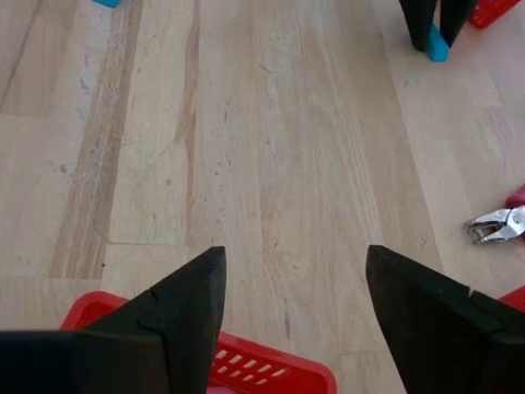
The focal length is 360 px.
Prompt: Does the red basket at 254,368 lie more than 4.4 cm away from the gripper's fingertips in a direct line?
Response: yes

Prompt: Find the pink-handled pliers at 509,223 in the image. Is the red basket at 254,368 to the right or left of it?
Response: left

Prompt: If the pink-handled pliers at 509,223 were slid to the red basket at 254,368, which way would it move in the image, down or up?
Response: down

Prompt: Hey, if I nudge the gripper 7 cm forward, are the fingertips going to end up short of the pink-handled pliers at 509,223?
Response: yes

